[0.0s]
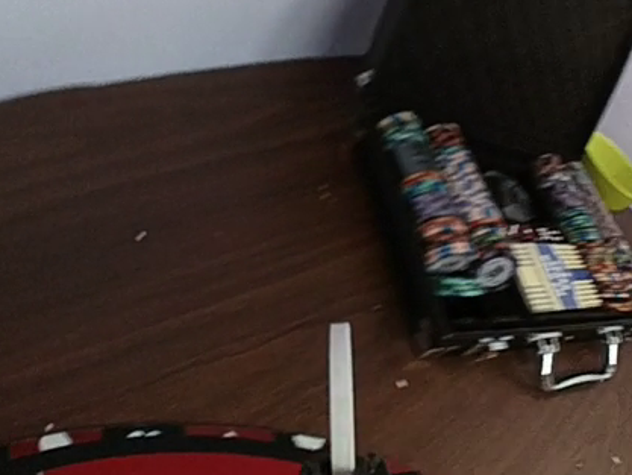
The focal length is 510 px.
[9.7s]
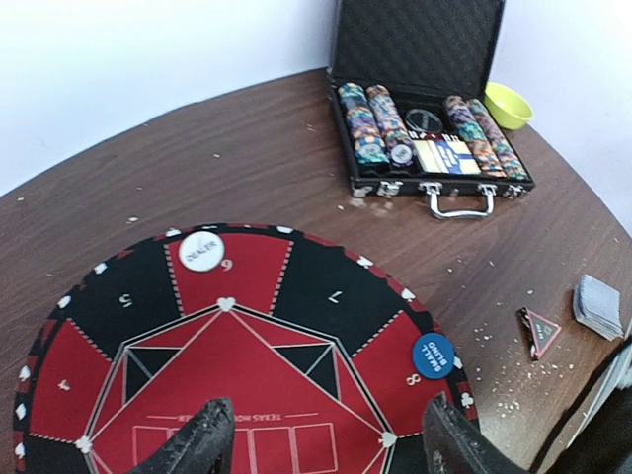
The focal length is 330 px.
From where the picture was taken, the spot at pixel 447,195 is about 17 inches away.
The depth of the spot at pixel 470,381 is 12 inches.
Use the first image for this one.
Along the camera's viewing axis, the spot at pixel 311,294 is 12 inches out.
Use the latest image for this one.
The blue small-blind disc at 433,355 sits 12 inches from the camera.
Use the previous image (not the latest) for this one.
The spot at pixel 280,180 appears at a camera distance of 14 inches.
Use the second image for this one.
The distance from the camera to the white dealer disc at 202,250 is 13 inches.
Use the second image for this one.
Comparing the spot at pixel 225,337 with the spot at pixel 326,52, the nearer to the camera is the spot at pixel 225,337.
